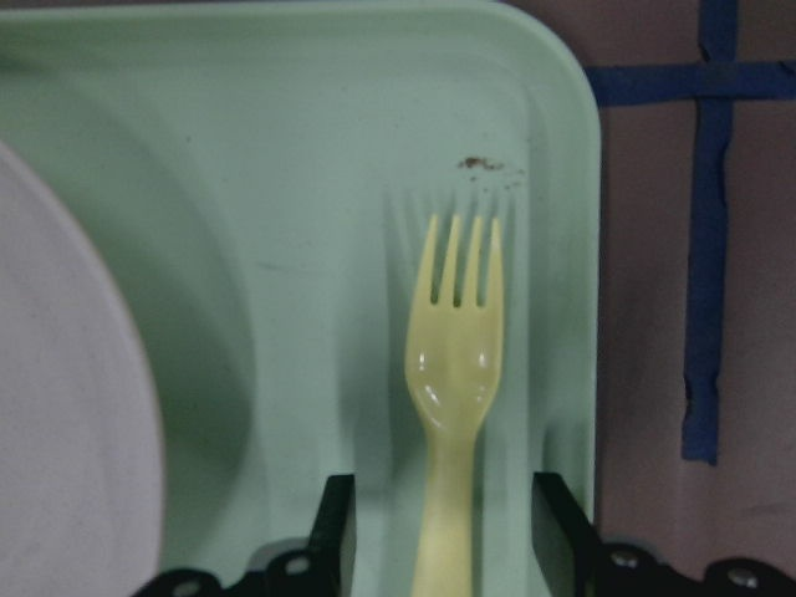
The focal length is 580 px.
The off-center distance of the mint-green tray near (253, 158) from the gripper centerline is 51 millimeters to the left.
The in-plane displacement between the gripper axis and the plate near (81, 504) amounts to 102 millimeters to the left and 1 millimeter up.
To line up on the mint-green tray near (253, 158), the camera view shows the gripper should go up.
